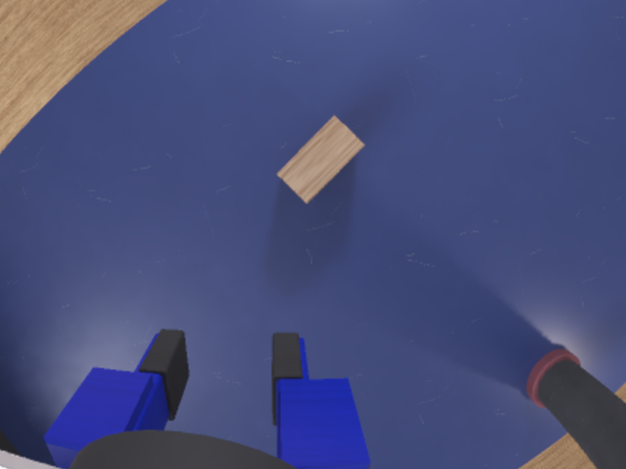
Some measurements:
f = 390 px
To be level with the block, the gripper must still advance 240 mm.
To be aimed dead at the block, I should move in my camera view up.
The lateral move that lines the hand up with the block is 60 mm to the right.
The approach-axis offset between the TCP and point (258,358) is 278 mm.
The gap from the gripper tips to point (395,433) is around 432 mm.
Before approaching point (107,100), the arm must first move 193 mm to the left and 135 mm up.
Measured in the wrist cam image, point (258,358)'s vertical distance from the end effector's aim line is 183 mm down.
